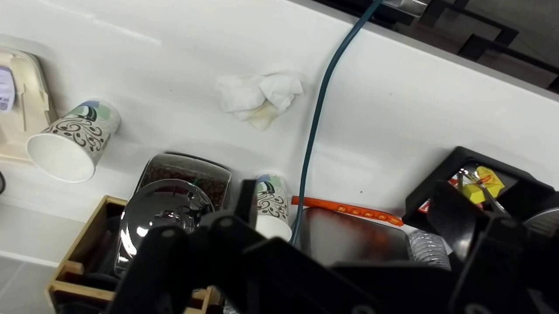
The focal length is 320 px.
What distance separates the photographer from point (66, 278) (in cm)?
54.0

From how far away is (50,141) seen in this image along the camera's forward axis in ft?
1.373

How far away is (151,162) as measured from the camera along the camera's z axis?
493mm

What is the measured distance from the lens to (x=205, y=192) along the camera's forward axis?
0.484 metres

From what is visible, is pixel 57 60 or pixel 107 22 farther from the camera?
pixel 57 60

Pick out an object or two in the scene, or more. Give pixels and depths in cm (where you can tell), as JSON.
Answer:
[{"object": "tissue", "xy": [244, 95], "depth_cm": 47.8}, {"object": "glass jar", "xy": [167, 213]}, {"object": "dark teal cable", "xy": [315, 118]}]

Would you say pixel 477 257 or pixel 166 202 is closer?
pixel 477 257

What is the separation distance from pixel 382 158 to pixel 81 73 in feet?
1.603

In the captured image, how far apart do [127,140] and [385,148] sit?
439mm

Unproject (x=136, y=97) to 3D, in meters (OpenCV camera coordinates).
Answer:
(-0.225, -0.094, 0.497)

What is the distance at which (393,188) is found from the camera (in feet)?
1.919

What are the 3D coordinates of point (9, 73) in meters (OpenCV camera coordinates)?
(-0.381, -0.118, 0.450)

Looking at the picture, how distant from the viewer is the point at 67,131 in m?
0.426

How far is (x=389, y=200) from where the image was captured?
0.608 m

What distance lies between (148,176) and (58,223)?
411 mm

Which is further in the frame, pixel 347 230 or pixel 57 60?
pixel 347 230

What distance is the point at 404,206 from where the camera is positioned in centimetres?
61.6

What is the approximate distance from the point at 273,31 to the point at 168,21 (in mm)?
137
